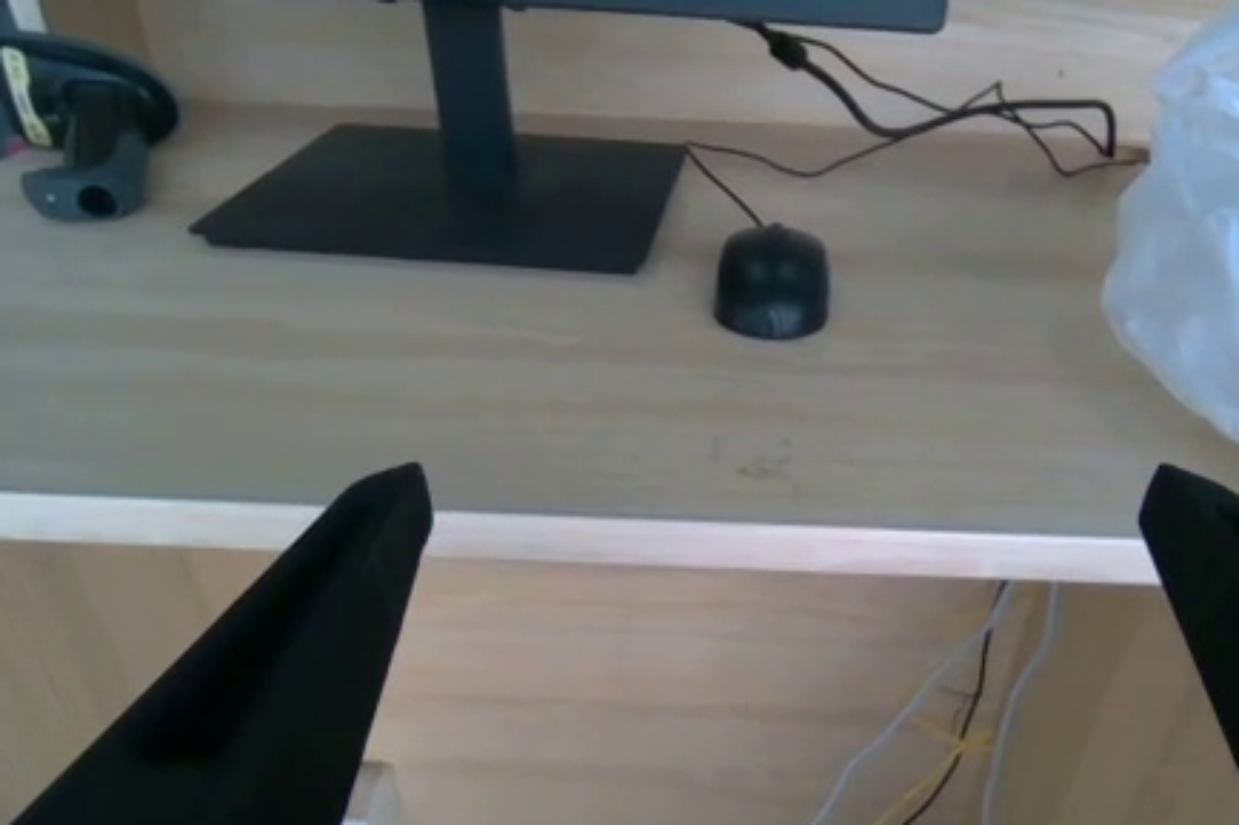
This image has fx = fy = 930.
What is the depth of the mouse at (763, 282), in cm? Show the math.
True span ≈ 5.2 cm
Endpoints: (717, 282), (829, 282)
Span in pixels = 829 - 717 = 112 px
Distance from the camera = focal length · true span / span in pixels = 930 · 5.2 / 112 = 43.2 cm
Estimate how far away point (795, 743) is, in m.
1.090
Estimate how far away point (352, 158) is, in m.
0.569
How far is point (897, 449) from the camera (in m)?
0.350
